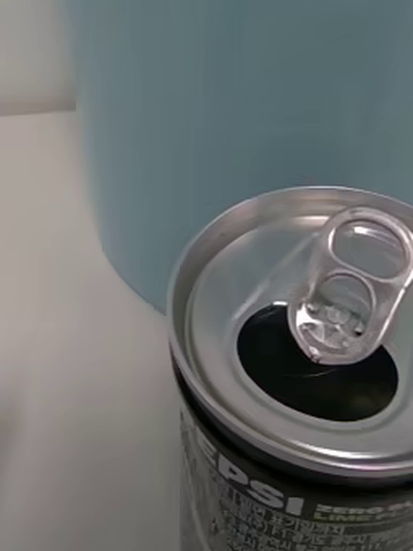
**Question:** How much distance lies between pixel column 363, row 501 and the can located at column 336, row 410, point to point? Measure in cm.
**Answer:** 1.2 cm

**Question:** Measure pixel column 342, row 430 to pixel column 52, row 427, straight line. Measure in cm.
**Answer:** 13.1 cm

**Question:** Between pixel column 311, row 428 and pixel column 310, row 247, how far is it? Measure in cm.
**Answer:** 2.9 cm

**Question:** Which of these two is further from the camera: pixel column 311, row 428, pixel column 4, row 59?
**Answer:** pixel column 4, row 59

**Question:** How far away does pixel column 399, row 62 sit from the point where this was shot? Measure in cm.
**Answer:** 13.4 cm

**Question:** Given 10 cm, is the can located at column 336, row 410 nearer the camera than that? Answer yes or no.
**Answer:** yes

